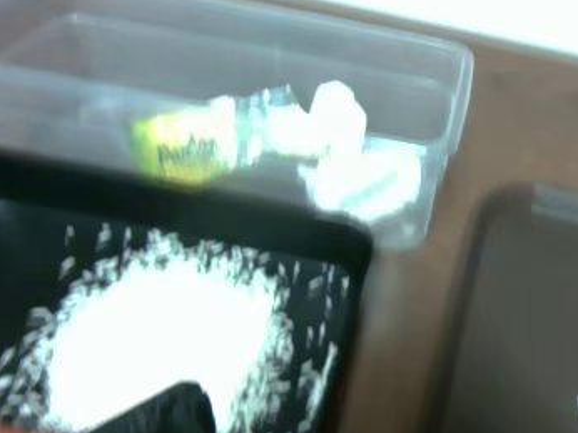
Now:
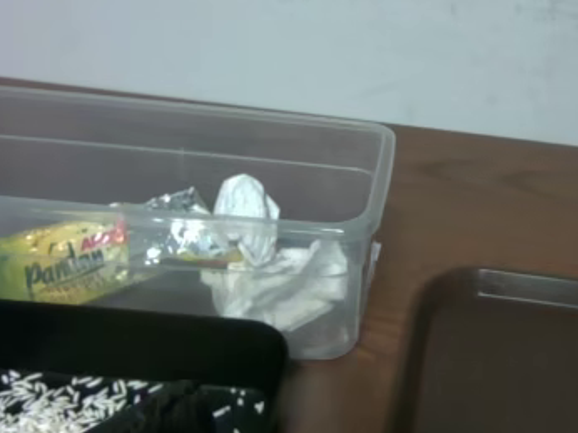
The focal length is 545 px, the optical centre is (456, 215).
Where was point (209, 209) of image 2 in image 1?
[306, 111]
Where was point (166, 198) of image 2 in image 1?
[266, 94]
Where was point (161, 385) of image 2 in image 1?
[267, 254]
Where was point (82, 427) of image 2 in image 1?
[212, 280]
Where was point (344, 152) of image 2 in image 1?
[425, 68]
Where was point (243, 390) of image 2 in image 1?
[332, 265]
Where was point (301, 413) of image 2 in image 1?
[378, 291]
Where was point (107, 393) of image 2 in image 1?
[228, 256]
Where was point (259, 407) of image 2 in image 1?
[345, 281]
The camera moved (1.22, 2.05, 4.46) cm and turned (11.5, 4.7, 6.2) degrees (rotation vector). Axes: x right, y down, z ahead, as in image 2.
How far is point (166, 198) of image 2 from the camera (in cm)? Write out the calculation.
Same point in image 1: (266, 94)
Lens distortion: small
Without the rotation = (266, 94) rotated by (-11.5, -4.7, -6.2) degrees = (212, 227)
Shift in x = 212 − 166 = 46 px
Pixels from centre = 212 − 456 = -244 px
Depth = (focal length × move right − pixels from centre × move ahead) / shift = (545 × 1.22 − (-244) × 4.46) / 46 = (664.9 − (-1088.24)) / 46 = 1753.14 / 46 = 38.1 cm
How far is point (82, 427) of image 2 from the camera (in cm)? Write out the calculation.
Same point in image 1: (212, 280)
Lens distortion: small
Without the rotation = (212, 280) rotated by (-11.5, -4.7, -6.2) degrees = (157, 432)
Shift in x = 157 − 82 = 75 px
Pixels from centre = 157 − 456 = -299 px
Depth = (focal length × move right − pixels from centre × move ahead) / shift = (545 × 1.22 − (-299) × 4.46) / 75 = (664.9 − (-1333.54)) / 75 = 1998.44 / 75 = 26.6 cm
